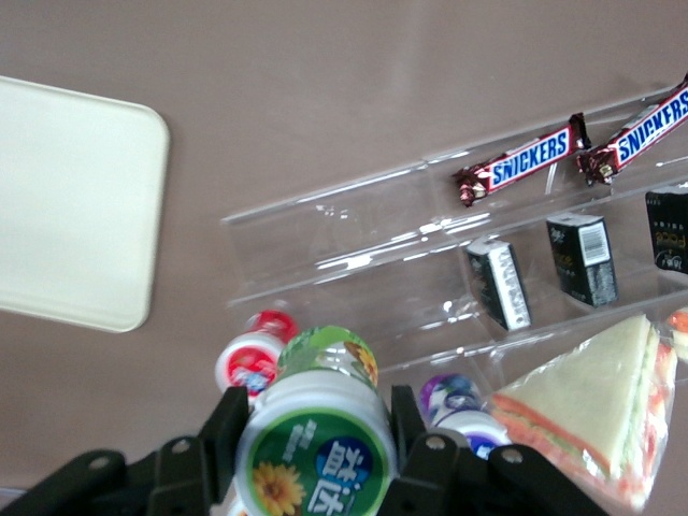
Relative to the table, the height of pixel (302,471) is 362 mm.
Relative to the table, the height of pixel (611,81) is 0 mm.
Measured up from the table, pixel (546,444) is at 207 mm.
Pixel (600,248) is 140 mm above the table.
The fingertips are 333 mm off the table.
